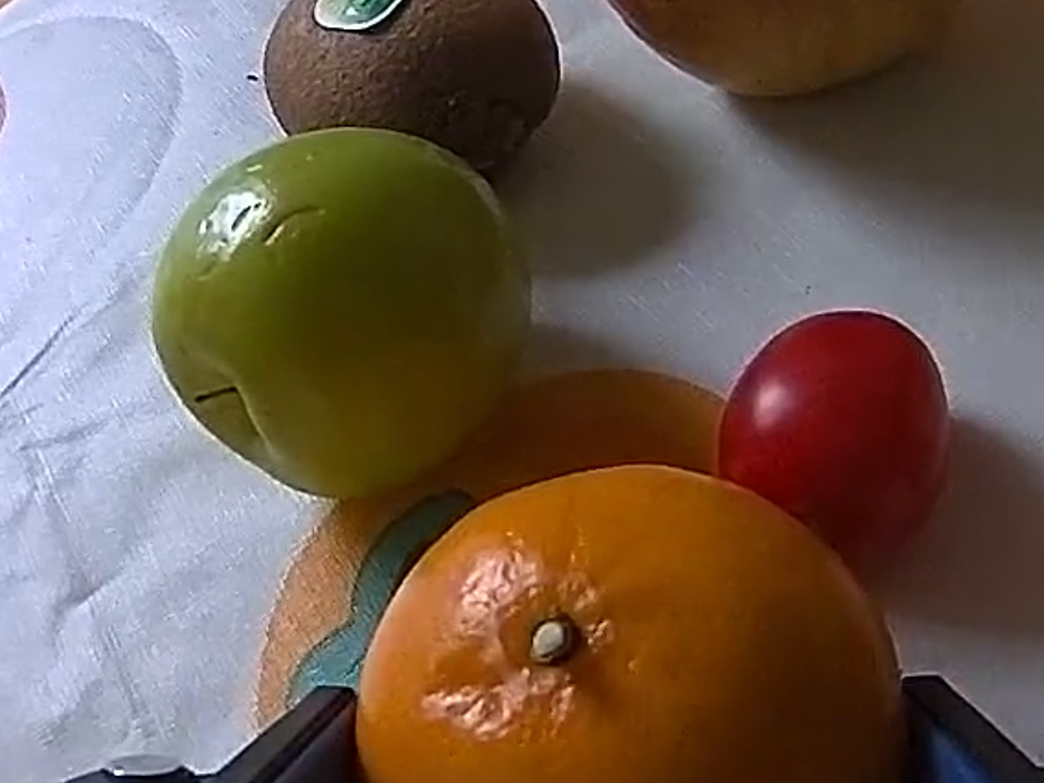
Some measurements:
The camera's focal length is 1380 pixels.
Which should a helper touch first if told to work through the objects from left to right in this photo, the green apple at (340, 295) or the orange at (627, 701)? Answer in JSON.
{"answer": "the green apple"}
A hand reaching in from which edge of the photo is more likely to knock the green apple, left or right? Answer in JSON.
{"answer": "left"}
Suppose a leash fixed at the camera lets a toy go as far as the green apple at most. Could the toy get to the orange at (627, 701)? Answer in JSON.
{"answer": "yes"}
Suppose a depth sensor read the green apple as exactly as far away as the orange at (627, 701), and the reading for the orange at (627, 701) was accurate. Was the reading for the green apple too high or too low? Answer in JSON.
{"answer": "too low"}
